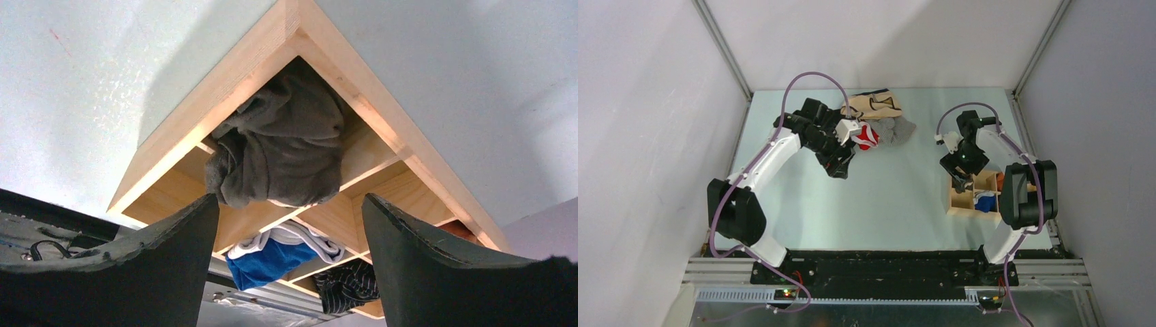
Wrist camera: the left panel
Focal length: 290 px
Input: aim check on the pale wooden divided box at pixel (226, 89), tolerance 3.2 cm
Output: No
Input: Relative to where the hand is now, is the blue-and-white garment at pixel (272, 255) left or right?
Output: Confirmed: left.
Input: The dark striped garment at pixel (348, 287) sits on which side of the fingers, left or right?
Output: Hmm, right.
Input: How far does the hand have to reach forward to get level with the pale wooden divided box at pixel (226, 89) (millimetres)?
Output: Looks like 22 mm.
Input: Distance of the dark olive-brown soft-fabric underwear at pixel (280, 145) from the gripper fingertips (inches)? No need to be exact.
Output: 1 in in a straight line.
